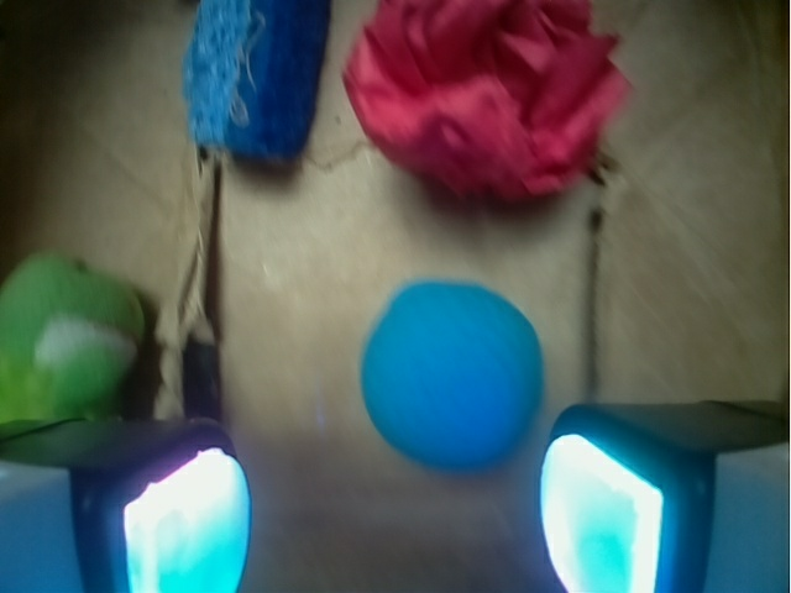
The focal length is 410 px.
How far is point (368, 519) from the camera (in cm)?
11.1
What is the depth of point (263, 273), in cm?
11.4
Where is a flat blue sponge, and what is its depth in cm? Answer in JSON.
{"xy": [252, 74], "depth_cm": 8.9}
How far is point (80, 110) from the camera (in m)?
0.12
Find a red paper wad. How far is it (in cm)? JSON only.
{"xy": [488, 85], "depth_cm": 7.0}
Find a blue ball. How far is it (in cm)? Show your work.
Position in the image: (452, 374)
Edge pixels: (411, 457), (493, 293)
Span in pixels = √((493 − 411)² + (457 − 293)²) = 183 px
Real span ≈ 3.8 cm
Distance from the camera = focal length × real span / span in pixels = 410 × 3.8 / 183 = 8.5 cm
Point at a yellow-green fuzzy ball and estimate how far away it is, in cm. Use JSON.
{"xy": [62, 334], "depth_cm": 8.2}
